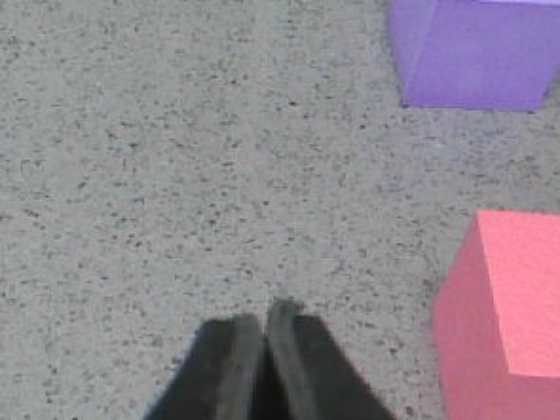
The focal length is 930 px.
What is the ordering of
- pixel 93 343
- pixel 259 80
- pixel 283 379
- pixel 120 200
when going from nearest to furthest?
pixel 283 379, pixel 93 343, pixel 120 200, pixel 259 80

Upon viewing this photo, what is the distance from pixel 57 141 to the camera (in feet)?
1.21

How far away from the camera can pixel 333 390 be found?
0.10 m

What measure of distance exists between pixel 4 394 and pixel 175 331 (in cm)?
5.9

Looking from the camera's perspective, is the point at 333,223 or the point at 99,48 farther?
the point at 99,48

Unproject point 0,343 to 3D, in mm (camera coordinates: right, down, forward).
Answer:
(-92, 44, 308)

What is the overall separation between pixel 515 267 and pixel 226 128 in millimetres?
148

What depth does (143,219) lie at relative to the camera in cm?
34.8

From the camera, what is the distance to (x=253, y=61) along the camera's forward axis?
0.41m

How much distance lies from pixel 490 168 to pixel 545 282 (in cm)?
11.7

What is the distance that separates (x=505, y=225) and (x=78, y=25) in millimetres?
220

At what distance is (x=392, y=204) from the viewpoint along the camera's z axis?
0.37 m

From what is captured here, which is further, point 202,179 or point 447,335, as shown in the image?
point 202,179

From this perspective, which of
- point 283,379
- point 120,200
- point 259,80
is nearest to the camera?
point 283,379

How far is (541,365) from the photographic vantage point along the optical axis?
0.26 m

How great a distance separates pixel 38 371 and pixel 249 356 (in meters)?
0.22

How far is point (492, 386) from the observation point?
27.1 cm

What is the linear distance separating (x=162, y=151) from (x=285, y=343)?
0.891ft

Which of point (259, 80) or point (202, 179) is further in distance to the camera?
point (259, 80)

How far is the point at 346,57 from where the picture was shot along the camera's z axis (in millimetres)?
422

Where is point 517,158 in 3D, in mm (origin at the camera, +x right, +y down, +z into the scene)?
(100, -22, 393)

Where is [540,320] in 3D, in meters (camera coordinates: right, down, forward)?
(0.074, 0.031, 0.270)

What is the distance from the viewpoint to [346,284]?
1.119 feet
